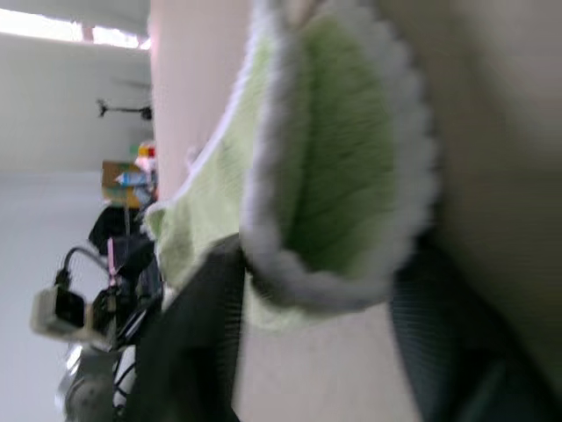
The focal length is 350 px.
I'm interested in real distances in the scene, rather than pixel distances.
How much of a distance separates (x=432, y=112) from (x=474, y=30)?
0.059ft

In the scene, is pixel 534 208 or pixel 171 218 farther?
pixel 171 218

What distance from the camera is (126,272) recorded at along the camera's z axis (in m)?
0.40

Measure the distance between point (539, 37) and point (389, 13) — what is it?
0.04 m

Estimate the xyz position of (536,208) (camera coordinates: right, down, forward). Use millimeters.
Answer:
(49, 0, 65)

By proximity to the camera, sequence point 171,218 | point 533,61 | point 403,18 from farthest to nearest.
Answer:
point 171,218 > point 403,18 > point 533,61

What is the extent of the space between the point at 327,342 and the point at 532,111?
102 mm

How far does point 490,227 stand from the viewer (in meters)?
0.07

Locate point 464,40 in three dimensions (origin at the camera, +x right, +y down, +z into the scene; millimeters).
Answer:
(41, -37, 75)

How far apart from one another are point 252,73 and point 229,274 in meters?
0.11

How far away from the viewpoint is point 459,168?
0.08 metres

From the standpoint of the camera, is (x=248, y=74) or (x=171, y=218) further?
(x=171, y=218)

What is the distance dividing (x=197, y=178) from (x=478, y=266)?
197mm

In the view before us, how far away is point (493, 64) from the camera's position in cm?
6.9

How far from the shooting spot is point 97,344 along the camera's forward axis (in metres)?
0.36

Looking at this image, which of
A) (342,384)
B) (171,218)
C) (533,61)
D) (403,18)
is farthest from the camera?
(171,218)

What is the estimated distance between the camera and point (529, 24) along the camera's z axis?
64 millimetres

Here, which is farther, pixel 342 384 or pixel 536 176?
pixel 342 384

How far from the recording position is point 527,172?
66 millimetres

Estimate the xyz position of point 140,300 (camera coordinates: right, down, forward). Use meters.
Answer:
(-0.152, 0.099, 0.385)

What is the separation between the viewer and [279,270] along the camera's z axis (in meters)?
0.08

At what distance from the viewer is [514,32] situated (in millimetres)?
66
